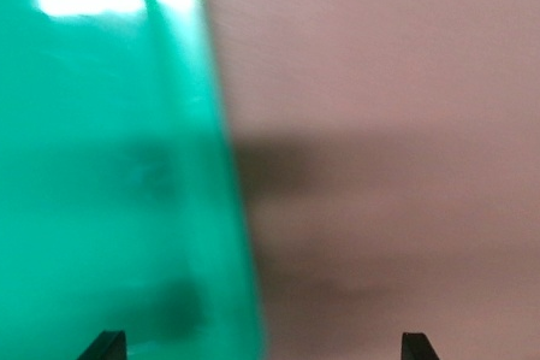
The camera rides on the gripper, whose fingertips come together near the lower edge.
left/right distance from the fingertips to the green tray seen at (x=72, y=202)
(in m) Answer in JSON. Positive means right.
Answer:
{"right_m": -0.087}
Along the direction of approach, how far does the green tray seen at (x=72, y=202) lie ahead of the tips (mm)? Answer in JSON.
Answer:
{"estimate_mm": 42}
